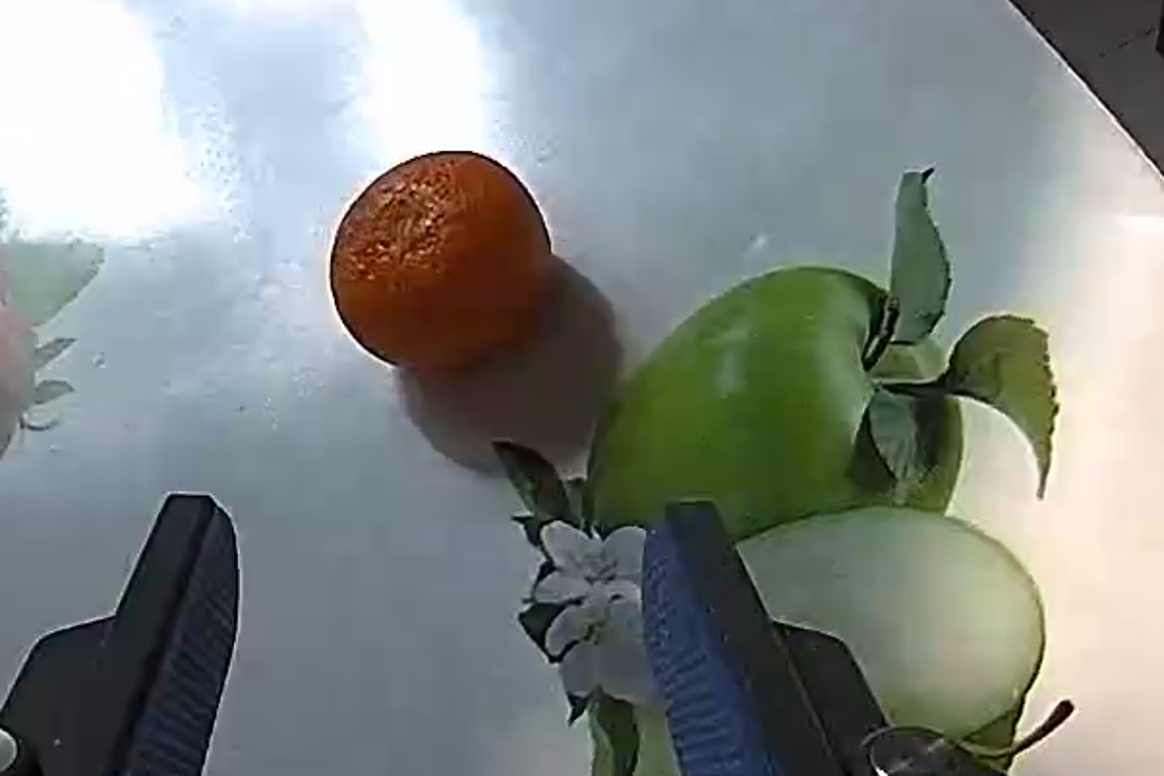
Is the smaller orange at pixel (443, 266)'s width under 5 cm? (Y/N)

Y.

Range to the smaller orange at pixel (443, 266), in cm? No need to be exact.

17 cm from the camera.

